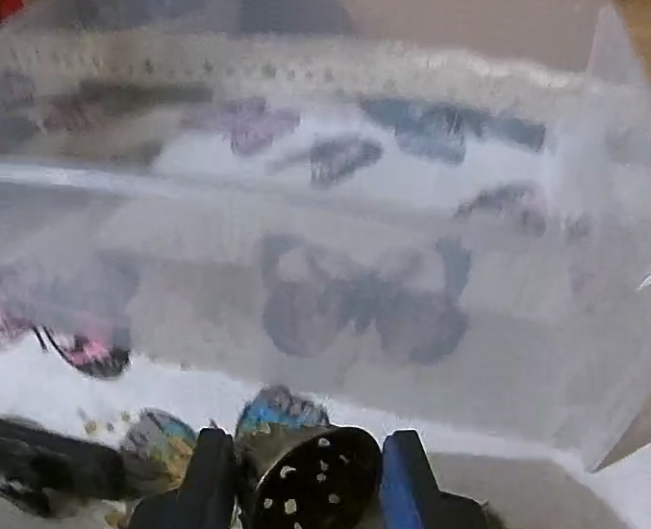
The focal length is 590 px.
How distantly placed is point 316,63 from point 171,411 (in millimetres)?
206

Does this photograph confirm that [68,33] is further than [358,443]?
Yes

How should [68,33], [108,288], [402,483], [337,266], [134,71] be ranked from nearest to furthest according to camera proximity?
[402,483] < [337,266] < [108,288] < [68,33] < [134,71]

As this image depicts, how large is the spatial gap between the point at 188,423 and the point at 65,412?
0.134 ft

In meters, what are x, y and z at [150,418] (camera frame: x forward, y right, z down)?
(0.164, -0.051, 0.045)

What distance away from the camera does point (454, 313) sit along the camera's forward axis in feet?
0.408

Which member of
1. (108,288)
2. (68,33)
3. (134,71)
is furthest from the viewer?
(134,71)

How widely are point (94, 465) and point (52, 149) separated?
187mm

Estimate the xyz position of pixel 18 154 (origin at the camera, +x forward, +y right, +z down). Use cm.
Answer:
(27.0, -15.5, -5.8)

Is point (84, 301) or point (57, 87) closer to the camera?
point (84, 301)

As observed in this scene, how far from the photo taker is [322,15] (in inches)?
10.14

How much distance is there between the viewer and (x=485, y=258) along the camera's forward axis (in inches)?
4.35

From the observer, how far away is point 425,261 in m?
0.116

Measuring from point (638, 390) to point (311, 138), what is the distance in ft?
0.610

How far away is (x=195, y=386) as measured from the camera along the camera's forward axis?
0.172 meters

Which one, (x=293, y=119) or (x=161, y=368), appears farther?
(x=293, y=119)

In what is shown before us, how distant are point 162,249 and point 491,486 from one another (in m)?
0.104

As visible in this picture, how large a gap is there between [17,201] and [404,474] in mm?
117

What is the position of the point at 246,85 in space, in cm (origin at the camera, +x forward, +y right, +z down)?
(30.6, -4.1, -9.6)

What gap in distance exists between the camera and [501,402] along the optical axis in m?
0.142

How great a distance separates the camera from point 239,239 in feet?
0.421

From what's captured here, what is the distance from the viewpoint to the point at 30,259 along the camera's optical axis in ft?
0.528

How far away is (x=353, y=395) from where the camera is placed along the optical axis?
0.530 ft
